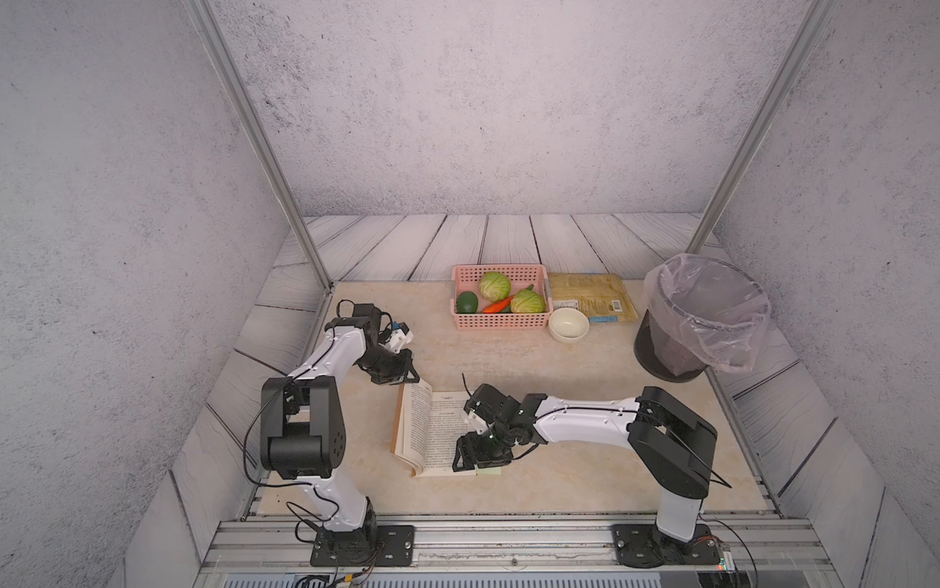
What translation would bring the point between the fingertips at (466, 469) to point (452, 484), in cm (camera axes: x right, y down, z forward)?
-3.1, 4.0, 1.4
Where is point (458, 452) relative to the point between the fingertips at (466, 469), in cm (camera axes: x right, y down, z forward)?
-1.4, -5.2, -3.8
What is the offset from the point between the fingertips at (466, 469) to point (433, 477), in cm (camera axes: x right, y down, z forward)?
-7.7, 3.0, 2.4
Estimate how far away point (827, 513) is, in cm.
73.5
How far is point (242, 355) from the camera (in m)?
0.84
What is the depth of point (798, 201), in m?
0.79
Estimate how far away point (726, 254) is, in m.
1.02
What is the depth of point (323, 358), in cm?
56.3
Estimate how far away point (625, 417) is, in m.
0.51
